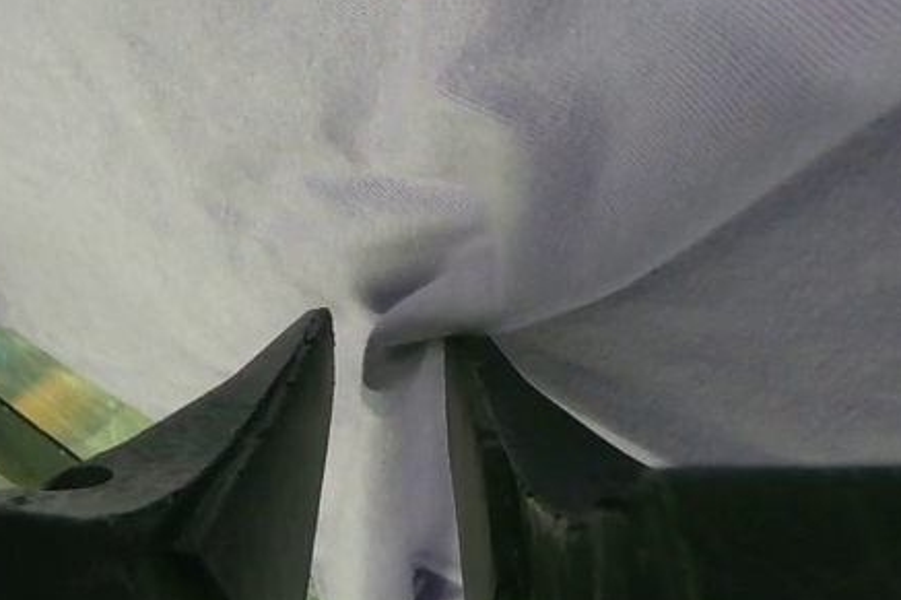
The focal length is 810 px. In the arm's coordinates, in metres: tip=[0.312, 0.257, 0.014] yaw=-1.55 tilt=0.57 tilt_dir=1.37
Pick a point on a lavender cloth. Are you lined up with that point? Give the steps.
Lavender cloth: pixel (633, 56)
Going straight down, the gripper lands at: (389, 327)
Error right in the picture ≈ 0.033 m
Error up in the picture ≈ 0.066 m
Picture right, in the arm's axes = (cos(yaw), sin(yaw)) = (cos(-1.55), sin(-1.55)) = (0.021, -1.000)
Picture up, in the arm's axes = (-sin(yaw), cos(yaw)) = (1.000, 0.021)
Move = error right × picture right + error up × picture up = 0.033 × (0.021, -1.000) + 0.066 × (1.000, 0.021) = (0.067, -0.032) m
Goal = tip + move = (0.312, 0.257) + (0.067, -0.032) = (0.379, 0.225) m
Length of the move = √(0.067² + (-0.032)²) = 0.074 m
Lined up (within 0.02 m)? 0.074 ≥ 0.02, so no
